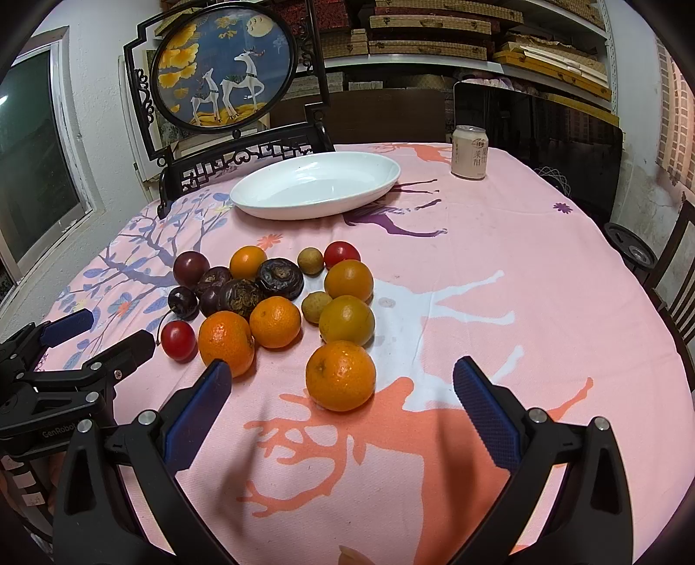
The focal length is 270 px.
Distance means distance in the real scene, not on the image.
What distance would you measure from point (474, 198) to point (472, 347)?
0.843ft

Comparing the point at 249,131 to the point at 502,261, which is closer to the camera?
the point at 502,261

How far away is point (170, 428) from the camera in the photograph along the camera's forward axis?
60 mm

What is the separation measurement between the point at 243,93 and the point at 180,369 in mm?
513

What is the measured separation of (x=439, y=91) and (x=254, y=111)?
0.885m

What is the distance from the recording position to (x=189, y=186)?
1.632 ft

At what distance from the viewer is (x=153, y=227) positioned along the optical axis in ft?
1.375

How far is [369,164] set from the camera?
428 mm

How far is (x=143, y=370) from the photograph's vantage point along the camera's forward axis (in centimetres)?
17.8

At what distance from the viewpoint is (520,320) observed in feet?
0.583

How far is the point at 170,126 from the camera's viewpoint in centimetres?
115.6

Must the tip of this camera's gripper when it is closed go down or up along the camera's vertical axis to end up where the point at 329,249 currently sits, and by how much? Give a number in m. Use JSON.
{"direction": "up", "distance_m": 0.067}

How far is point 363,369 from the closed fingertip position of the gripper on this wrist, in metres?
0.016

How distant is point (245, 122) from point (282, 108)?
799 mm

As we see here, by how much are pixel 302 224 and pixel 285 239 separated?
3.6 cm

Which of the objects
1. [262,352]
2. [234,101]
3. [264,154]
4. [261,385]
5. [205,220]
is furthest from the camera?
[264,154]

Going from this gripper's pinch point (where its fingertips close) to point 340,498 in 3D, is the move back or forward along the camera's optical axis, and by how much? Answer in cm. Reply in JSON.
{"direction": "back", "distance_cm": 2.3}

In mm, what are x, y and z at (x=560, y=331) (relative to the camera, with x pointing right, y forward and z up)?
(175, 161, -39)

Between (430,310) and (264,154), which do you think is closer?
(430,310)

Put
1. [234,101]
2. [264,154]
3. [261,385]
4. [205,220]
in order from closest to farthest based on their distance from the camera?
[261,385] < [205,220] < [234,101] < [264,154]

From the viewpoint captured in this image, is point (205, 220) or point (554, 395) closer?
point (554, 395)

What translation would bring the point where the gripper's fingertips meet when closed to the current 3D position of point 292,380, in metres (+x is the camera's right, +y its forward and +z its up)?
(-0.036, 0.039, -0.028)

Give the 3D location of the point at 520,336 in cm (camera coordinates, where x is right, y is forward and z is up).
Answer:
(13.3, 16.7, -4.0)

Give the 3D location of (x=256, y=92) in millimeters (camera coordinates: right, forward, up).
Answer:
(-177, 419, 386)

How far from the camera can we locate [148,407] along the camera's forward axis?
0.150 metres

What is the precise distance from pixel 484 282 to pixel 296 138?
0.480 metres

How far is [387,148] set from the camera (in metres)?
0.570
